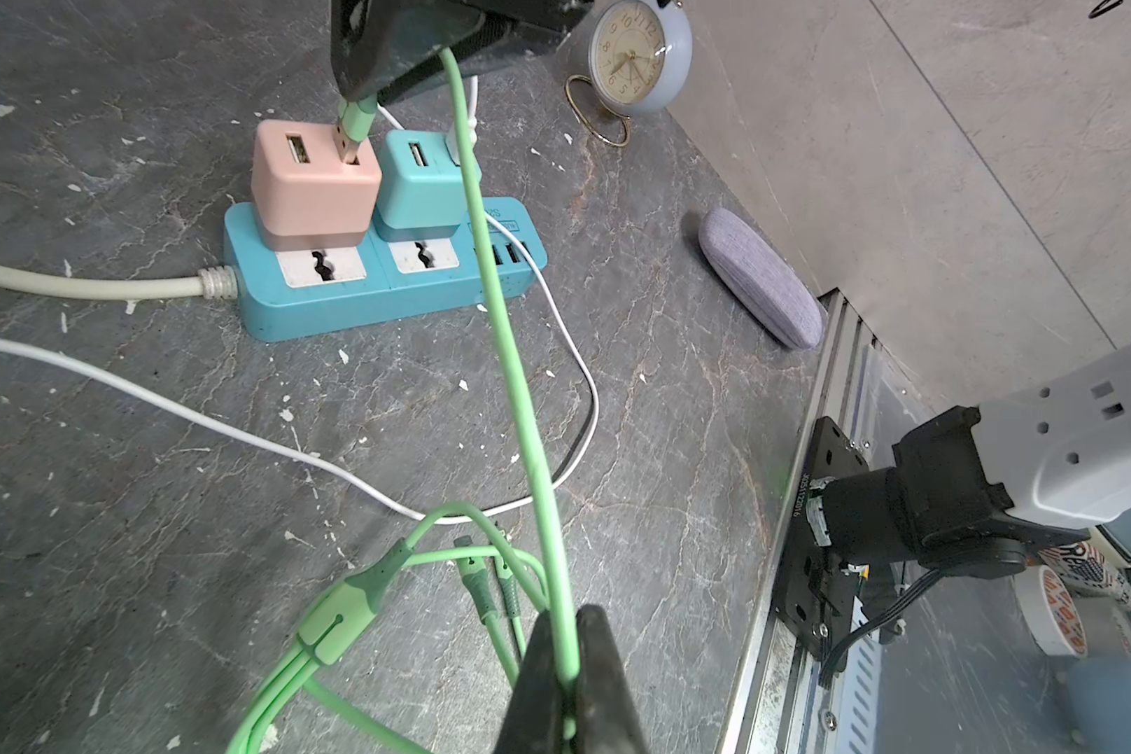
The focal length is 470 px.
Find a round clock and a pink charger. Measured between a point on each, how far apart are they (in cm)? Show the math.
Round clock: at (639, 53), depth ≈ 39.1 cm
Pink charger: at (313, 193), depth ≈ 18.3 cm
Offset across the image ≈ 24.2 cm
Depth offset = 39.1 - 18.3 = 20.8 cm
Total distance = √(offset across the image² + depth offset²) = √(24.2² + 20.8²) = 31.9 cm
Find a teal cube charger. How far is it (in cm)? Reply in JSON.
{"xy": [420, 202], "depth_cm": 21.5}
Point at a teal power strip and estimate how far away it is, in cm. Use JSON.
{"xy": [308, 292], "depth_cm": 20.5}
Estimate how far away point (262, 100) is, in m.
0.26
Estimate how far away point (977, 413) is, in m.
0.28
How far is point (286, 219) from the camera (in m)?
0.19
